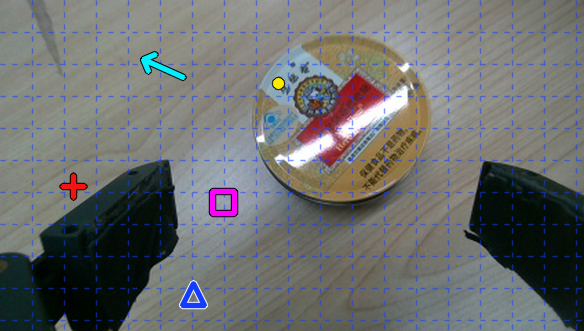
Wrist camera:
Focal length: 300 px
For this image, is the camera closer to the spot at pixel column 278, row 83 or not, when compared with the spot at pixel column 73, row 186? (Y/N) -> Y.
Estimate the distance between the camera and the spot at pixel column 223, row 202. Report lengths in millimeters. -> 141 mm.
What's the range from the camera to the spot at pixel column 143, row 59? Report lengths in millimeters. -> 164 mm.
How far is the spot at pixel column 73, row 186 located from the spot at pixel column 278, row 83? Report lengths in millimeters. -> 121 mm.
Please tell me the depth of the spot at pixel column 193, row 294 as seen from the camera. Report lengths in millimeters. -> 134 mm.
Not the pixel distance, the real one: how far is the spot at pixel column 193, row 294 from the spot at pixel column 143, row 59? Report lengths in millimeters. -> 126 mm.
